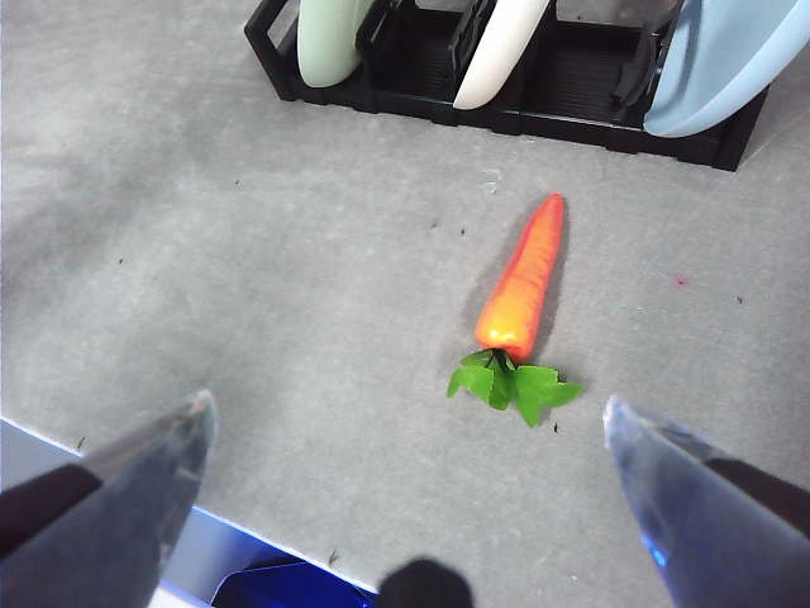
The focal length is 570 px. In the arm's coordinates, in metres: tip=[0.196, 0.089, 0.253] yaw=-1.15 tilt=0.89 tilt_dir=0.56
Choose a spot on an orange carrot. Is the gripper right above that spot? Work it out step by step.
Orange carrot: pixel (510, 316)
Where the gripper would land: (479, 542)
Gap right in the picture ≈ 0.029 m
Gap up in the picture ≈ 0.128 m
Picture right, in the arm's axes = (cos(yaw), sin(yaw)) = (cos(-1.15), sin(-1.15)) = (0.408, -0.913)
Picture up, in the arm's axes = (-sin(yaw), cos(yaw)) = (0.913, 0.408)
Move = gap right · picture right + gap up · picture up = 0.029 · (0.408, -0.913) + 0.128 · (0.913, 0.408) = (0.129, 0.026) m
New position = tip + move = (0.196, 0.089) + (0.129, 0.026) = (0.325, 0.115) m
Length of the move = √(0.129² + 0.026²) = 0.132 m
Lined up (within 0.02 m)? 0.132 ≥ 0.02, so no
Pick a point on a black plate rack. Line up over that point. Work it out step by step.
Black plate rack: pixel (580, 85)
Where the gripper would land: (479, 542)
Gap right in the picture ≈ 0.101 m
Gap up in the picture ≈ 0.343 m
Picture right, in the arm's axes = (cos(yaw), sin(yaw)) = (cos(-1.15), sin(-1.15)) = (0.408, -0.913)
Picture up, in the arm's axes = (-sin(yaw), cos(yaw)) = (0.913, 0.408)
Move = gap right · picture right + gap up · picture up = 0.101 · (0.408, -0.913) + 0.343 · (0.913, 0.408) = (0.354, 0.048) m
New position = tip + move = (0.196, 0.089) + (0.354, 0.048) = (0.550, 0.137) m
Length of the move = √(0.354² + 0.048²) = 0.357 m
Lined up before the move (within 0.02 m)? 0.357 ≥ 0.02, so no
